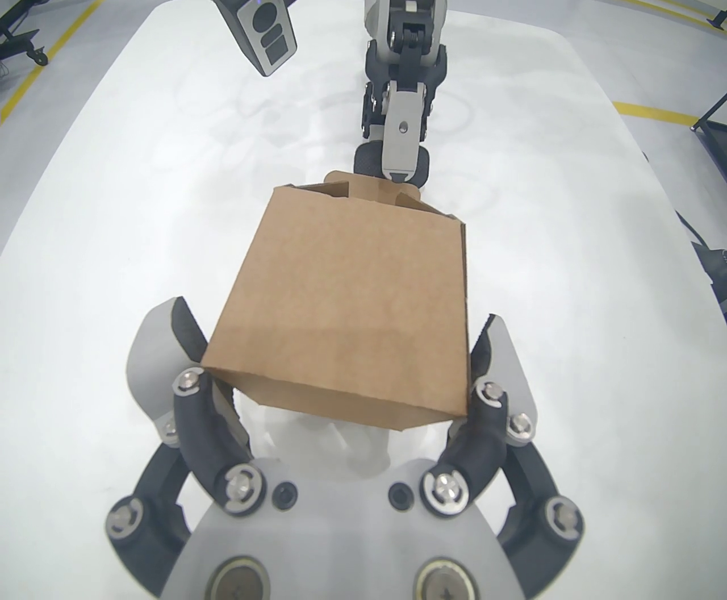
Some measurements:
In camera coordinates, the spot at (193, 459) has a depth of 0.065 m.
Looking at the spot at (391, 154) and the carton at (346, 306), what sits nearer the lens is the carton at (346, 306).
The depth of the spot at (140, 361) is 0.075 m.
